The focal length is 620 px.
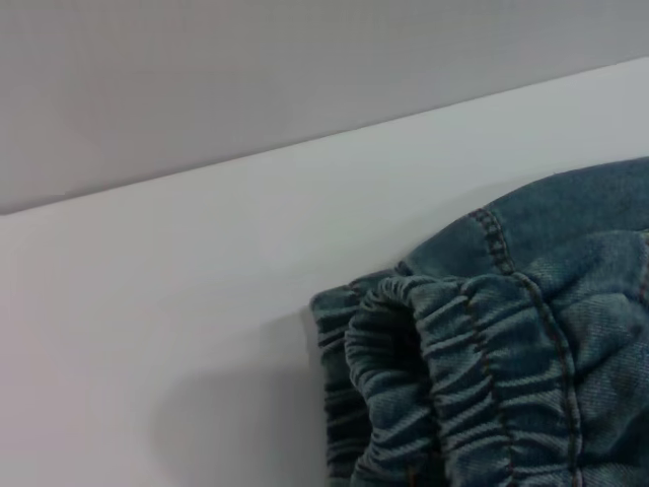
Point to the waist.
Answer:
[436, 386]

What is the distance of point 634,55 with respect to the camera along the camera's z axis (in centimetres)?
41.4

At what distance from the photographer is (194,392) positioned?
0.920 ft

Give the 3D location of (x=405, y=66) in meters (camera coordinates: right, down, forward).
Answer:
(0.048, -0.101, 0.347)

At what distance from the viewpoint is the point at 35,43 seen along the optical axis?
0.264 metres

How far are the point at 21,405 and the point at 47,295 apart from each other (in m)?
0.056

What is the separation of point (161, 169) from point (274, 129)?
6.7cm

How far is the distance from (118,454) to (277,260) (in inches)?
4.62

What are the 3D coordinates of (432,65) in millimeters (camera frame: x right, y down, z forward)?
(65, -103, 355)

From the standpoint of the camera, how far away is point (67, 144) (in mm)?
310

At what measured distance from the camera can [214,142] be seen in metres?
0.342

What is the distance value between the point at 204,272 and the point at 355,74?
13.6cm

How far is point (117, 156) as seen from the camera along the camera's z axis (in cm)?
32.7

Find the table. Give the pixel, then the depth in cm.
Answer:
[153,305], 30.3 cm

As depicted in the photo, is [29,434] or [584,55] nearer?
[29,434]

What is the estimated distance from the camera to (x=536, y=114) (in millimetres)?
388

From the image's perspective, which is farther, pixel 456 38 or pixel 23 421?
pixel 456 38

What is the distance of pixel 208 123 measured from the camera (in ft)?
1.082
